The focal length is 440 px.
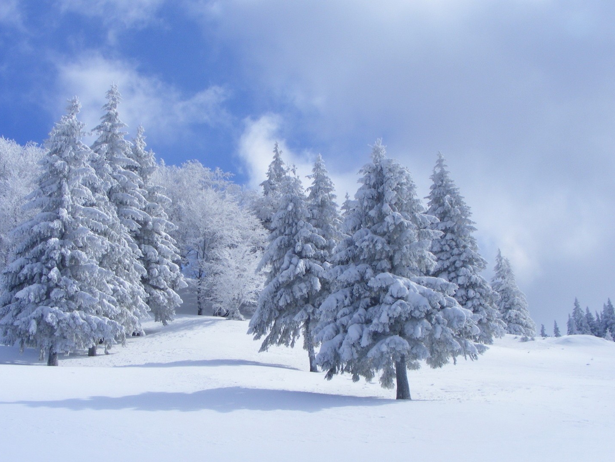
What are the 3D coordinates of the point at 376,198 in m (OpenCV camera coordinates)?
(2.50, -1.20, 16.48)

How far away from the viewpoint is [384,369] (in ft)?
48.8

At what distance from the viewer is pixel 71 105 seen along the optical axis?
22119 millimetres

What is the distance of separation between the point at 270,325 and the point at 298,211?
243 inches

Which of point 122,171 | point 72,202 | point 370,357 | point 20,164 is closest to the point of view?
point 370,357

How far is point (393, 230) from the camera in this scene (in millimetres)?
15601

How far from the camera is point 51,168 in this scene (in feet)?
69.0

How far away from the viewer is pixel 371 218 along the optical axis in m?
16.3

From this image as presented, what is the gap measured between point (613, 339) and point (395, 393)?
80959 mm

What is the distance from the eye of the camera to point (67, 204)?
20539mm

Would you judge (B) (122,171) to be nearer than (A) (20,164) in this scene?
Yes

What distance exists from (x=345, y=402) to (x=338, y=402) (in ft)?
0.77

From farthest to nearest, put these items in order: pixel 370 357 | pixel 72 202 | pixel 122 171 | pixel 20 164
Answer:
pixel 20 164 > pixel 122 171 > pixel 72 202 > pixel 370 357

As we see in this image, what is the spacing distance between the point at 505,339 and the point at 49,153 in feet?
117

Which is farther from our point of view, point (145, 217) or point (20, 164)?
point (20, 164)

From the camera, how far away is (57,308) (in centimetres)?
1959

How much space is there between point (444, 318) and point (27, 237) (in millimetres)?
19251

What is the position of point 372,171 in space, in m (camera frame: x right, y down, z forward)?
(2.38, -2.19, 16.55)

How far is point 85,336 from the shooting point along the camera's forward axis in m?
20.5

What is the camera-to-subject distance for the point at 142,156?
3231 cm

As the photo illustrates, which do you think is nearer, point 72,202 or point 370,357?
point 370,357

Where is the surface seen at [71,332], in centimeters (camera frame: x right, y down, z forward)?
(-1099, 472, 1989)

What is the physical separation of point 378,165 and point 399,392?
7939mm
